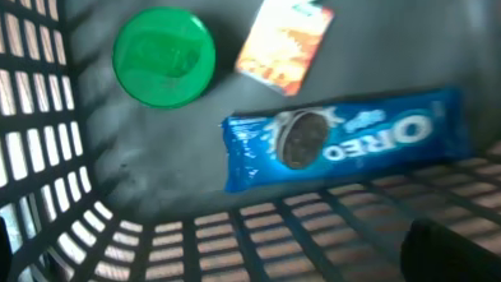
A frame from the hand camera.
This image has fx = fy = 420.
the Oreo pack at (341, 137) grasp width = 66 millimeters
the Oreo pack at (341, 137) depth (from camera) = 332 millimeters
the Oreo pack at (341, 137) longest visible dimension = 197 millimeters
